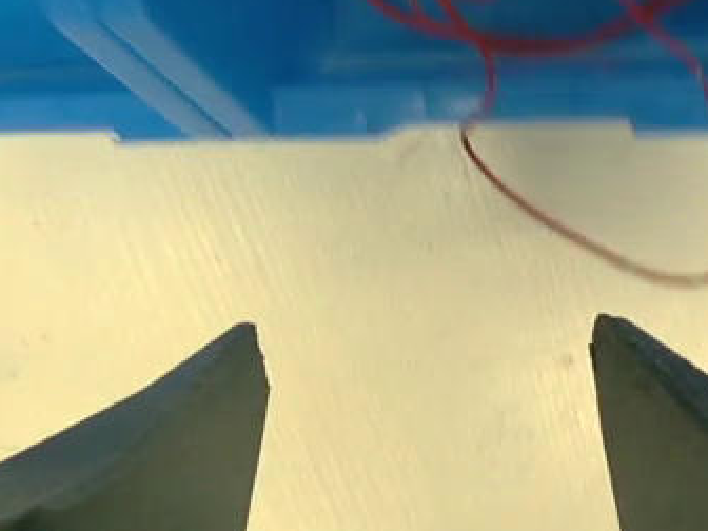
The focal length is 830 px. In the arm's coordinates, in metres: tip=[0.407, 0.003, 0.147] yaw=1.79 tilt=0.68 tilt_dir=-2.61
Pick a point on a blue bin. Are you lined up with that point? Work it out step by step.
Blue bin: at (188, 5)
Where the gripper would land if lowered straight down: (532, 197)
Error right in the picture ≈ -0.067 m
Error up in the picture ≈ 0.060 m
Picture right, in the arm's axes = (cos(yaw), sin(yaw)) = (cos(1.79), sin(1.79)) = (-0.217, 0.976)
Picture up, in the arm's axes = (-sin(yaw), cos(yaw)) = (-0.976, -0.217)
Move = error right × picture right + error up × picture up = -0.067 × (-0.217, 0.976) + 0.060 × (-0.976, -0.217) = (-0.044, -0.078) m
New position = tip + move = (0.407, 0.003) + (-0.044, -0.078) = (0.363, -0.075) m
Distance to move = √((-0.044)² + (-0.078)²) = 0.090 m
Lined up (within 0.02 m)? 0.090 ≥ 0.02, so no
